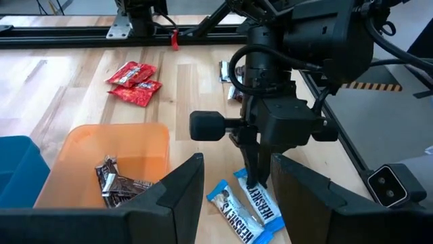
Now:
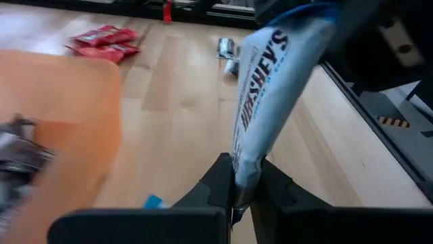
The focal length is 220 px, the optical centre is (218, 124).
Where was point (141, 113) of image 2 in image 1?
[177, 143]
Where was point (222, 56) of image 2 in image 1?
[224, 81]
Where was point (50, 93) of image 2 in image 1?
[123, 142]
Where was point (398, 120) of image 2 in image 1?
[391, 85]
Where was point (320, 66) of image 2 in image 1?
[302, 77]
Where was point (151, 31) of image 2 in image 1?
[164, 60]
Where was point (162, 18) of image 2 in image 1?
[170, 46]
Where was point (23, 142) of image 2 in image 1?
[121, 178]
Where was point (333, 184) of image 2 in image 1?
hidden
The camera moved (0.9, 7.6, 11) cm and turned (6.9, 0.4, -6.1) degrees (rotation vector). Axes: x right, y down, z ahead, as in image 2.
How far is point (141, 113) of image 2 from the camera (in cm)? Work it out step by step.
Match in image 1: (177, 143)
Lens distortion: small
With the camera's turn undone = (177, 143) rotated by (-6.9, -0.4, 6.1) degrees = (171, 165)
Disparity in y = 165 - 113 = 52 px
Pixels from centre = 165 - 124 = 41 px
Depth = (focal length · move down - pixels from centre · move ahead) / disparity = (220 · 7.6 - 41 · 11) / 52 = (1672 - 451) / 52 = 1221 / 52 = 23.5 cm
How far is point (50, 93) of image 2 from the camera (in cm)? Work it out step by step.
Match in image 1: (123, 142)
Lens distortion: small
With the camera's turn undone = (123, 142) rotated by (-6.9, -0.4, 6.1) degrees = (117, 159)
Disparity in x = 117 - 50 = 67 px
Pixels from centre = 117 - 218 = -101 px
Depth = (focal length · move right - pixels from centre · move ahead) / disparity = (220 · 0.9 - (-101) · 11) / 67 = (198 - (-1111)) / 67 = 1309 / 67 = 19.5 cm
